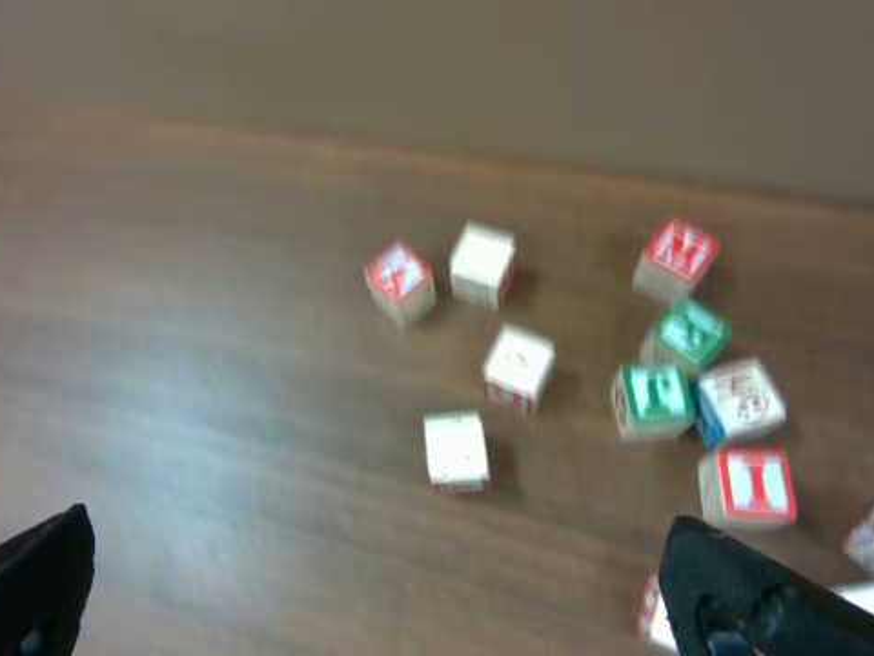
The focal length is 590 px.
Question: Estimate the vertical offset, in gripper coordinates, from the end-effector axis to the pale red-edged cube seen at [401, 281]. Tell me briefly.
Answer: You'd move 5.0 centimetres down.

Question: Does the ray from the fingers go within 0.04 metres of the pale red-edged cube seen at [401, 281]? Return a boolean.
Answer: false

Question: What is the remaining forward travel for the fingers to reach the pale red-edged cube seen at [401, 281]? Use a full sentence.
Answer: The remaining forward travel before the fingers are even with the pale red-edged cube seen at [401, 281] is 25.8 centimetres.

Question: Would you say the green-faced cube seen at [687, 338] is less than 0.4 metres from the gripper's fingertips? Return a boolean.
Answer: true

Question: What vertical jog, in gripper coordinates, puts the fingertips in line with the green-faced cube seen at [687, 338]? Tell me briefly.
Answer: Go 6.1 centimetres down.

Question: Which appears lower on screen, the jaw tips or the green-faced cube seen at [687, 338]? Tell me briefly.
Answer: The jaw tips are lower in the photo.

